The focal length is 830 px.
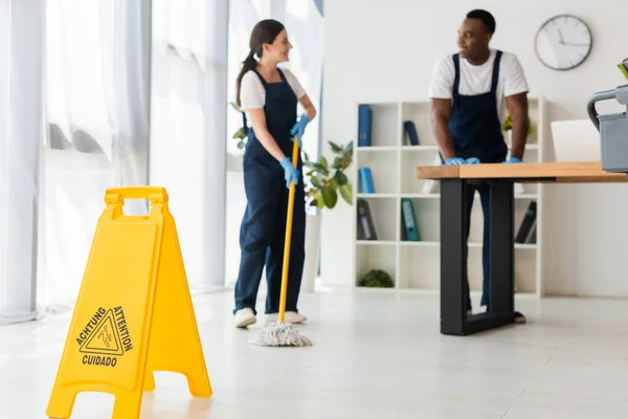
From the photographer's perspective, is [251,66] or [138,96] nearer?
[251,66]

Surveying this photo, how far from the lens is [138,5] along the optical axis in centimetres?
407

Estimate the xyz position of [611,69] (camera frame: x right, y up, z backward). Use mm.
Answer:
(1808, 848, -5020)

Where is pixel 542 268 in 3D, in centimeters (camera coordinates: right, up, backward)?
(139, -36, -504)

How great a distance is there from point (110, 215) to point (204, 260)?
118 inches

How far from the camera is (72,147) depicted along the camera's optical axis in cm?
365

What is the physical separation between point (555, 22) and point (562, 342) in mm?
2730

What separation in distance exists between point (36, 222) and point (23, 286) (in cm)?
26

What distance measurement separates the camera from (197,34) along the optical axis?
15.4 feet

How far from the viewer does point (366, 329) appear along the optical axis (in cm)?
336

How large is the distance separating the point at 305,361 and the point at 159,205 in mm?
906

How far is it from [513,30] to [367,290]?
190 centimetres

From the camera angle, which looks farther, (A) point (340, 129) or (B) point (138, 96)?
(A) point (340, 129)

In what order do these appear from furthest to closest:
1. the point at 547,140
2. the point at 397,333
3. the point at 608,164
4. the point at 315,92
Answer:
the point at 315,92 > the point at 547,140 > the point at 397,333 > the point at 608,164

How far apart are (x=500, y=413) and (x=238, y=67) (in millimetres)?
3689

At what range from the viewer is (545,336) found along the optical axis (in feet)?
10.5

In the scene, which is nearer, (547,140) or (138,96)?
(138,96)

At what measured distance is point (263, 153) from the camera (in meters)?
3.35

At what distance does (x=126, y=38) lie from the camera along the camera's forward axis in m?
3.98

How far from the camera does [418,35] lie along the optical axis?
550cm

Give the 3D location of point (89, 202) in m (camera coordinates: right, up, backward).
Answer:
(-1.01, 0.03, -3.74)

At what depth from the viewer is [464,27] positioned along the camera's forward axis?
355cm

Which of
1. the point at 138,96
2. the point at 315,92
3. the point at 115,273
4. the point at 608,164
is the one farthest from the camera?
the point at 315,92
